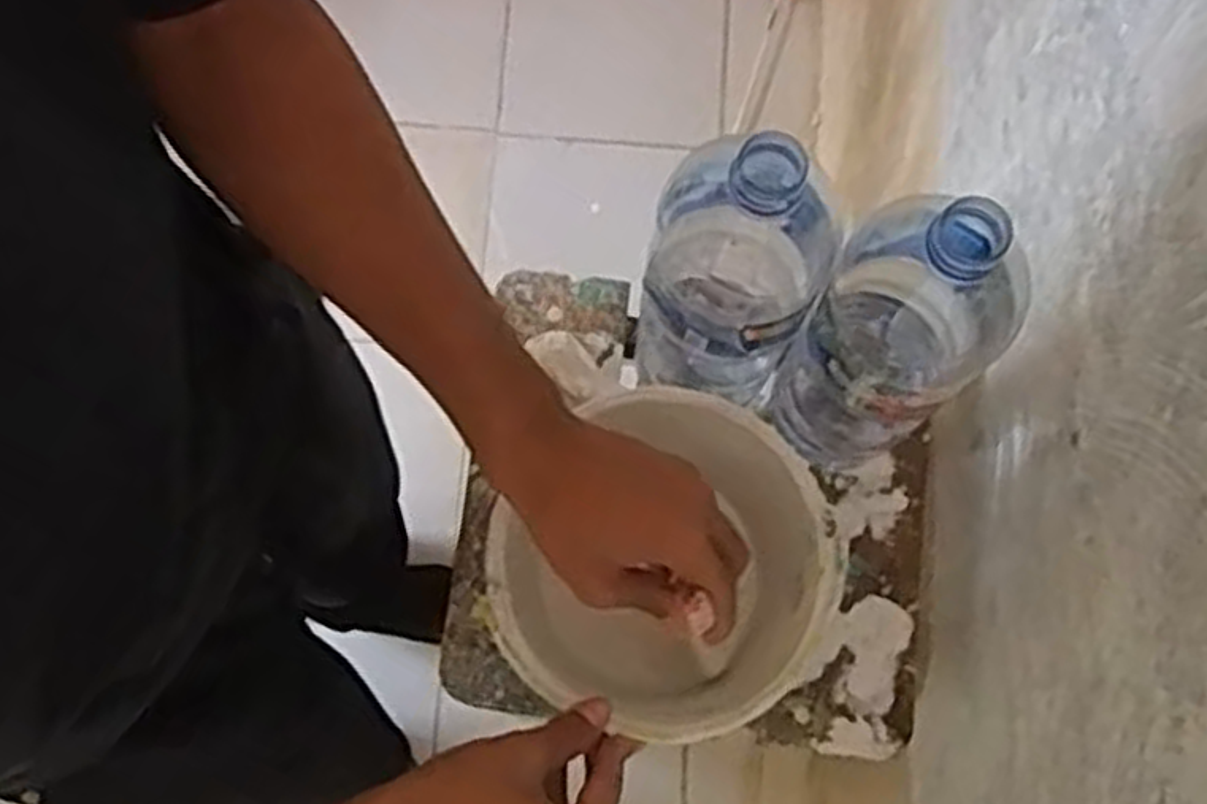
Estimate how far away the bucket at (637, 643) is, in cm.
67.1
